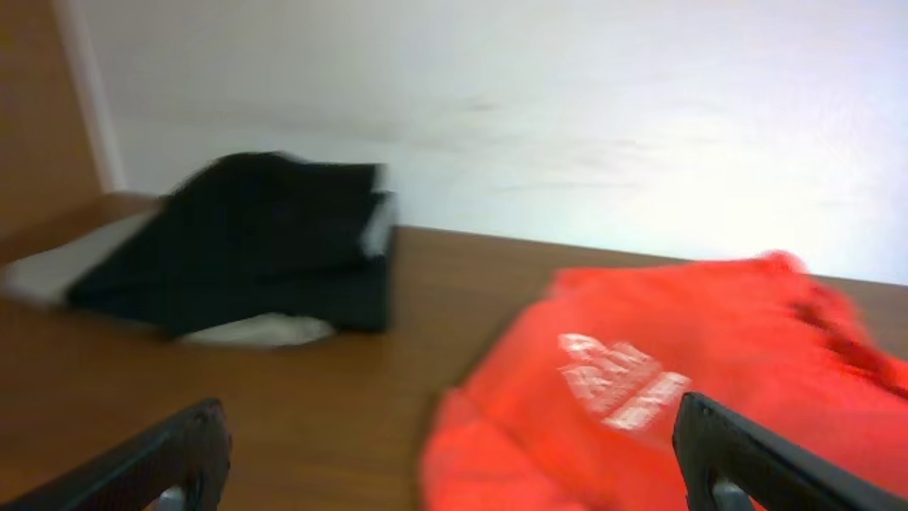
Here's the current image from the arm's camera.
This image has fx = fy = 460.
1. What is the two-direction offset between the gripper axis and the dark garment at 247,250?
199 millimetres left, then 115 millimetres down
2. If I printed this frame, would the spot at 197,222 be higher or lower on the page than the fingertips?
Higher
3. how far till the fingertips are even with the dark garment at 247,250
Roughly 324 millimetres
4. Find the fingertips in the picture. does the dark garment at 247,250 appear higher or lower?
Higher
